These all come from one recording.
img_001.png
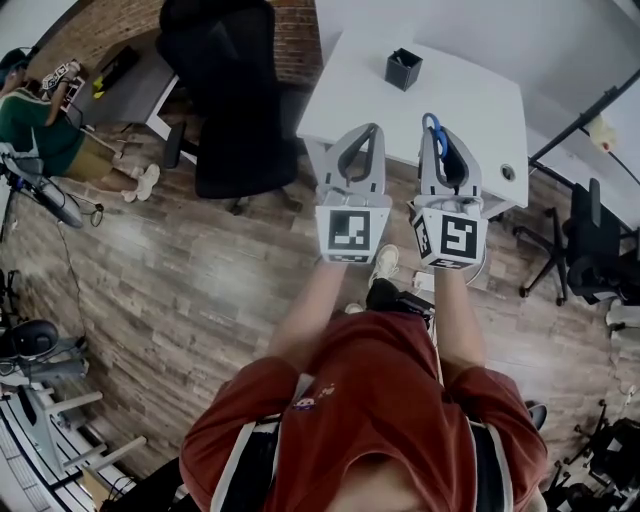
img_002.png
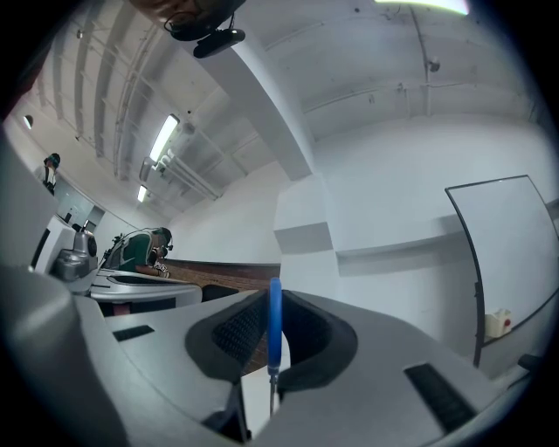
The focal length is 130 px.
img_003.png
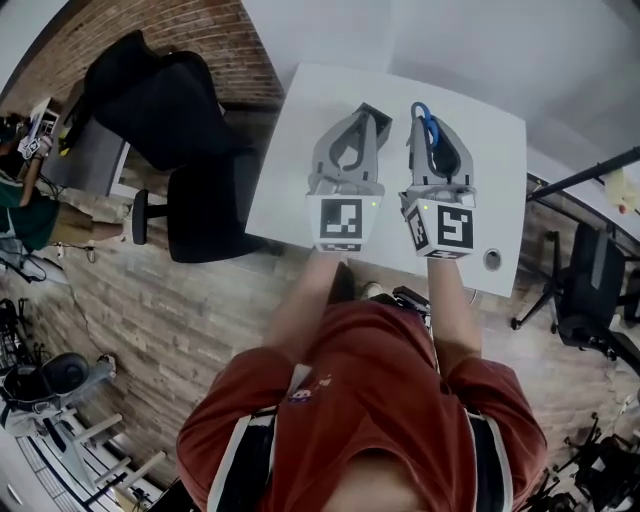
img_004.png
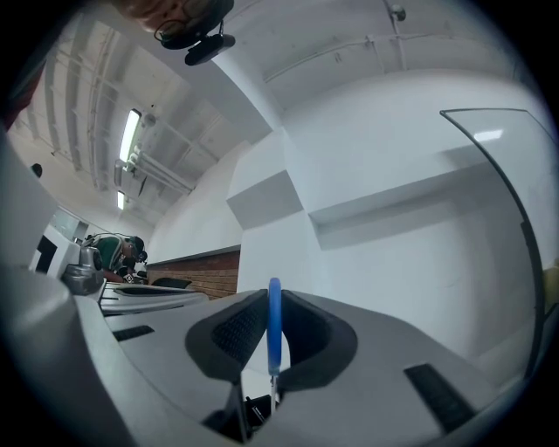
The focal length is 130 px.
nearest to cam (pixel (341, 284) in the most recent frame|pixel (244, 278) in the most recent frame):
pixel (341, 284) in the most recent frame
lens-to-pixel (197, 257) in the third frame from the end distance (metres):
1.87
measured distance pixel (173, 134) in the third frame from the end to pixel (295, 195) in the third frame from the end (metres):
2.41
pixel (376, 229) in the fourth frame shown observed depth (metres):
0.55
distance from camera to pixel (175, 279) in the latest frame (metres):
0.66
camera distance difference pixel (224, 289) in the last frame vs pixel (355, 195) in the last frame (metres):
0.43
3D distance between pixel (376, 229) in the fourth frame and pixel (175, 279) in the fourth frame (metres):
1.16
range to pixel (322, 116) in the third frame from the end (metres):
1.40
